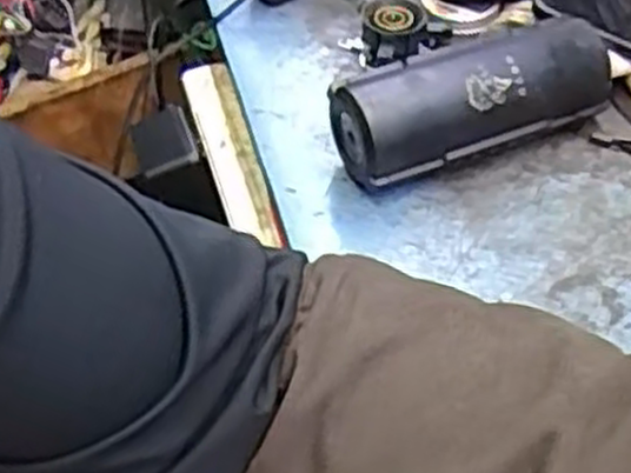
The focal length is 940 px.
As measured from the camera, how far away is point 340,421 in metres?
0.325

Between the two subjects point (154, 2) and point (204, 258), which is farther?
point (154, 2)

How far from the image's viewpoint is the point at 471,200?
19.87 inches

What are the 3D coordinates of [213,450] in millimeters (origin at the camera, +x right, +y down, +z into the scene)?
(-35, 74, 327)

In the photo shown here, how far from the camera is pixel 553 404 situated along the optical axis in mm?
303

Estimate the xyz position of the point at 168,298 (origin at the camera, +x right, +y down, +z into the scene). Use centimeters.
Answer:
(-4.7, 2.1, 32.2)

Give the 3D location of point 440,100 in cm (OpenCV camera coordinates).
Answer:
(6.6, -7.0, 49.5)

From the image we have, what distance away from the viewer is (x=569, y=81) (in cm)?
51.5

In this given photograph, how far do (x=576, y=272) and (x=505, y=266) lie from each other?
1.42 inches

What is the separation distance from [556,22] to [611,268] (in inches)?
6.14

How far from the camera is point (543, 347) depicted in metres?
0.322

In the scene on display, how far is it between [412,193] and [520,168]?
0.214 ft

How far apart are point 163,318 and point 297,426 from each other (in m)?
0.058

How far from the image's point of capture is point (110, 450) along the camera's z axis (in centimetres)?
31.9

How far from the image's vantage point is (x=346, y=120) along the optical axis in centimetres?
49.7

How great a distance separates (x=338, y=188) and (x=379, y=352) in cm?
19.5

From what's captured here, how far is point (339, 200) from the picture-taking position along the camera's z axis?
1.657 feet

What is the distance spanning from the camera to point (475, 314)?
33.9 cm

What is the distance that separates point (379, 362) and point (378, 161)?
7.13 inches
